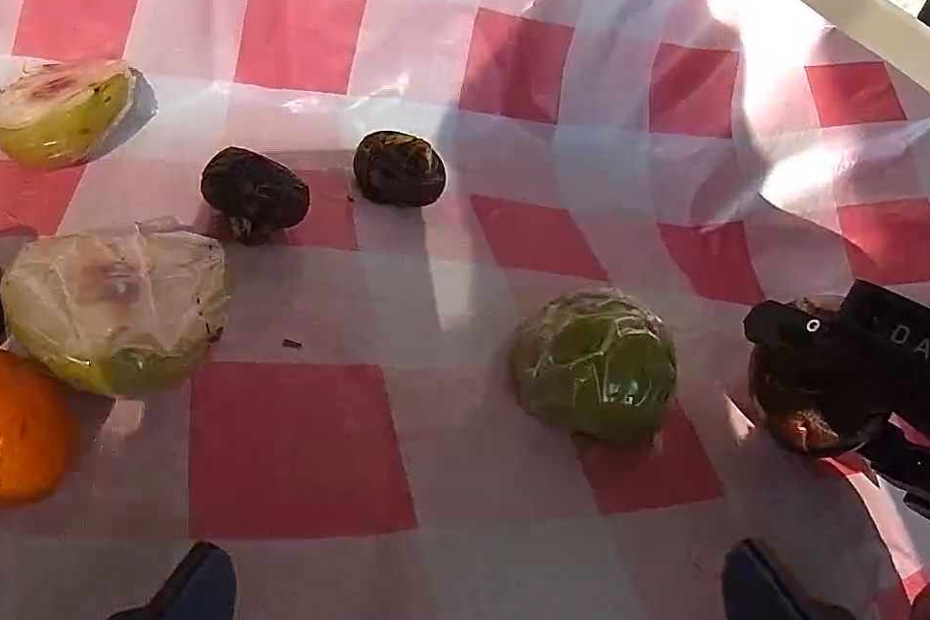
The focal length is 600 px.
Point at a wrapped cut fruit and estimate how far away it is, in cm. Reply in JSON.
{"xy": [121, 311], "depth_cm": 11.9}
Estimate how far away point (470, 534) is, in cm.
15.1
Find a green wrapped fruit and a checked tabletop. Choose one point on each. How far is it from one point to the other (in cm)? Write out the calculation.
Green wrapped fruit: pixel (596, 364), depth ≈ 17.5 cm
Checked tabletop: pixel (310, 451), depth ≈ 15.0 cm
Difference in the image plane ≈ 8.2 cm
Depth difference = 17.5 - 15.0 = 2.5 cm
Straight-line distance = √(difference in the image plane² + depth difference²) = √(8.2² + 2.5²) = 8.6 cm
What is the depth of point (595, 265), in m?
0.26
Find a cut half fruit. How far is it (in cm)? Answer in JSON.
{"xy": [60, 112], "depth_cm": 16.0}
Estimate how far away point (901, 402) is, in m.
0.15
